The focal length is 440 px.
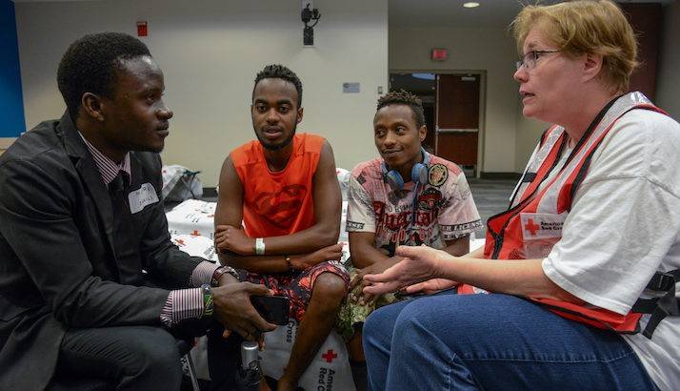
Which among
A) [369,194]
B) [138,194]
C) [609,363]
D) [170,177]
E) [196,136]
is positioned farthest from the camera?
[196,136]

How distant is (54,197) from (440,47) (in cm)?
748

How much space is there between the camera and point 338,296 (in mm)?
1423

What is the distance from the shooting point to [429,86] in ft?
35.9

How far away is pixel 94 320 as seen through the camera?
1.01 metres

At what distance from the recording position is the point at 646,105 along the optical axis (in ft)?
2.68

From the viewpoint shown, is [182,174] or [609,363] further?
[182,174]

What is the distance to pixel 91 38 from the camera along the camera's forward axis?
116 centimetres

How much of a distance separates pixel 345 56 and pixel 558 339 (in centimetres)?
495

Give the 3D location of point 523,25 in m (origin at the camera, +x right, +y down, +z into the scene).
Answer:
(0.42, -0.39, 1.01)

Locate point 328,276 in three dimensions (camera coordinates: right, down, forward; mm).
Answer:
(-39, 262, 1443)

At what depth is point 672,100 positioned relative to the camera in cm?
552

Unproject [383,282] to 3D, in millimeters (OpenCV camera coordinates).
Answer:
(105, 212, 1075)

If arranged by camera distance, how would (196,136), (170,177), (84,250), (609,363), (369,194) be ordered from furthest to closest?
(196,136), (170,177), (369,194), (84,250), (609,363)

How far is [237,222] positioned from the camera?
1.64 m

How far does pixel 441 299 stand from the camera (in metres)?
0.91

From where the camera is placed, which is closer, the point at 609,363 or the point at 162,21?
the point at 609,363

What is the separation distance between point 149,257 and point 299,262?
487 millimetres

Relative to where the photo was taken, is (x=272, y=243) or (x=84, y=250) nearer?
(x=84, y=250)

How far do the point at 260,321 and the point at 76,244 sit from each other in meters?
0.46

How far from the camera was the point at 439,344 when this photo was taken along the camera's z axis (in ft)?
2.75

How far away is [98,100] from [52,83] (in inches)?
217

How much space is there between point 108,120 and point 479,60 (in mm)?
7519
